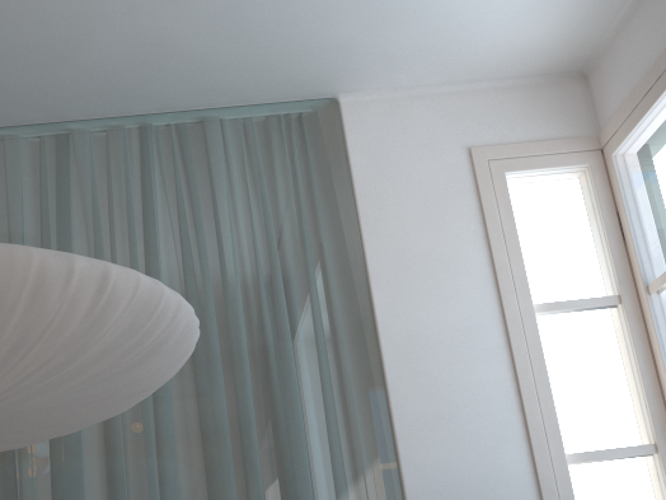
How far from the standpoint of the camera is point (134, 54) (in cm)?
369

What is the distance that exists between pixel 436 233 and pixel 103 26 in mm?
1388

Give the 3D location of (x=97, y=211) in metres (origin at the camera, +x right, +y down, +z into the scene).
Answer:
(-0.84, -0.14, 3.94)

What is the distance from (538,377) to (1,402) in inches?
83.2

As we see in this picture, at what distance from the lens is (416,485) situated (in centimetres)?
375

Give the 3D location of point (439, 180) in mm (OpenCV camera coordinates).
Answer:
(384, -255, 4138)

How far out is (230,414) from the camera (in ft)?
12.3

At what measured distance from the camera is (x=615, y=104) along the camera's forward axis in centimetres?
411

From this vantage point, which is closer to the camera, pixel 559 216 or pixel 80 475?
pixel 80 475

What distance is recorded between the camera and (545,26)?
3953mm

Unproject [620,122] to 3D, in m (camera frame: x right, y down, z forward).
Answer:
(1.01, -0.45, 4.05)

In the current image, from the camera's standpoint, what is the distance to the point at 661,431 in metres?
3.90

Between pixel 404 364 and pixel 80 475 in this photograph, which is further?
pixel 404 364

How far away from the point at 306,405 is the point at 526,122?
4.48ft

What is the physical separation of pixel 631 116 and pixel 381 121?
0.87 m

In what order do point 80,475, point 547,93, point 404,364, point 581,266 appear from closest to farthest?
1. point 80,475
2. point 404,364
3. point 547,93
4. point 581,266

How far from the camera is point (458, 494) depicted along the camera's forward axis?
3.75 metres

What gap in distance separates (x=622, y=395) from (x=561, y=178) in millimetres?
12183

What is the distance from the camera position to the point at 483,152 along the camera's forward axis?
4.19 meters

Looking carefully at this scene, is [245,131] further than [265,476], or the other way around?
[245,131]

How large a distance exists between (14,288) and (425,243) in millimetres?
2215

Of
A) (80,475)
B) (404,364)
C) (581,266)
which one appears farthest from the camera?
(581,266)

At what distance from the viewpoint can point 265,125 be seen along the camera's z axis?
4.14m
